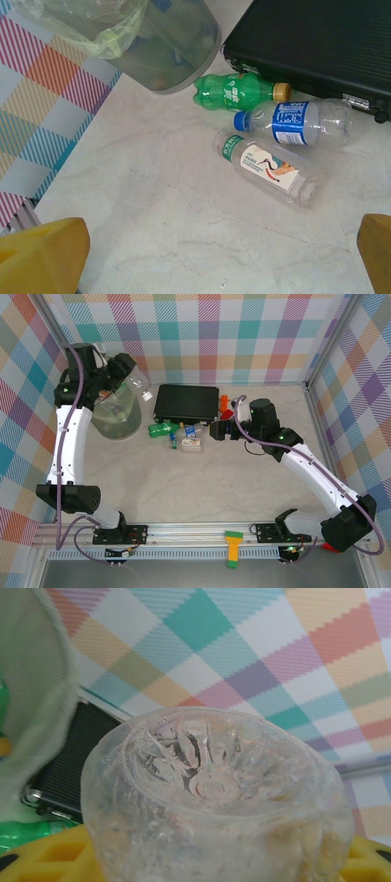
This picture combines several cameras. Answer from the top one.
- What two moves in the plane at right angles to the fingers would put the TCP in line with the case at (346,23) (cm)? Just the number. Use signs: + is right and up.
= 16.3, 4.0
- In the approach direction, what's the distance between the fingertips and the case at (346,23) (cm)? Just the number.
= 30.6
